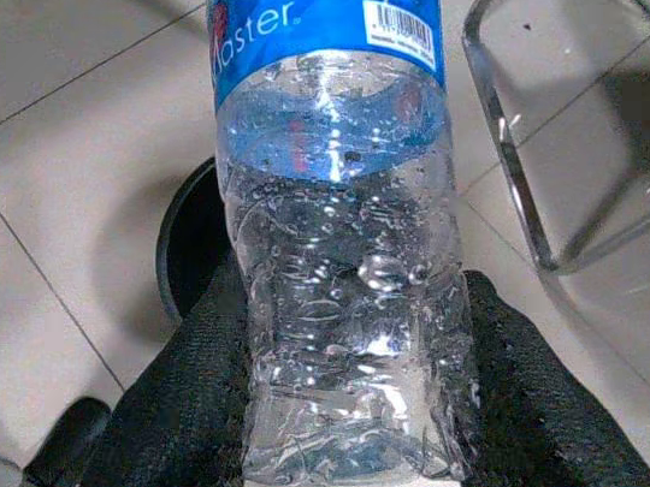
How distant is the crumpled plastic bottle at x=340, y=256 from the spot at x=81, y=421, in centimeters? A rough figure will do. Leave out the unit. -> 60
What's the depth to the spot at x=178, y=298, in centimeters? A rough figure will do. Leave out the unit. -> 43
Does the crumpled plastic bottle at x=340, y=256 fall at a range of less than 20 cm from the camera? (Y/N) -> Y
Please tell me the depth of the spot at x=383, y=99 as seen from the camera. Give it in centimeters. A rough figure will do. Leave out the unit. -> 8
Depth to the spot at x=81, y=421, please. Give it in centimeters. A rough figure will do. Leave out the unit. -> 56
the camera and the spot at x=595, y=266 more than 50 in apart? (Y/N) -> N
